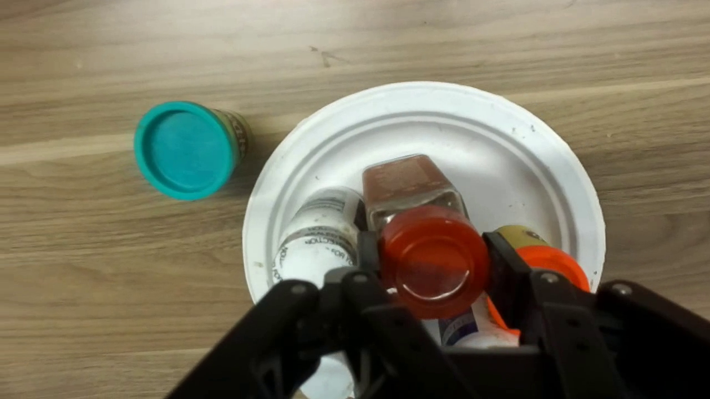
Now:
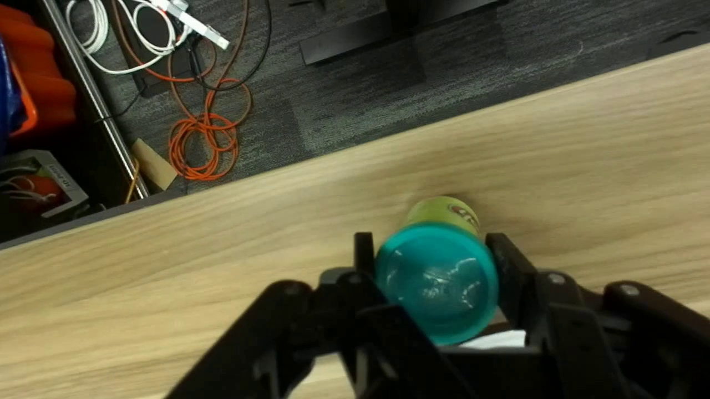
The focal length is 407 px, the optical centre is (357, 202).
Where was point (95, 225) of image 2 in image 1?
out of view
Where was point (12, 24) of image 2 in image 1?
out of view
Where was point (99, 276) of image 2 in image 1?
out of view
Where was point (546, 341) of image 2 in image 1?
on the gripper
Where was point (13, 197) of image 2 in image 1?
out of view
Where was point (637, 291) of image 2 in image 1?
on the gripper
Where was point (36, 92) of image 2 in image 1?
out of view
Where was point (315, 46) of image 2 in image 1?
out of view
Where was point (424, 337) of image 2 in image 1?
on the gripper
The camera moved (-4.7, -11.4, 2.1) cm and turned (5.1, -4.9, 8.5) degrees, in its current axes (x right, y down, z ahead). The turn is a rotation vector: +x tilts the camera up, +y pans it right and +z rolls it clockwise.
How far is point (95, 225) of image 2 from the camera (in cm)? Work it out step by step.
In image 1: out of view, so can't triangulate
Depth: about 24.6 cm
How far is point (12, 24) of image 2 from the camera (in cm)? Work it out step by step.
In image 1: out of view, so can't triangulate
Depth: about 111.6 cm
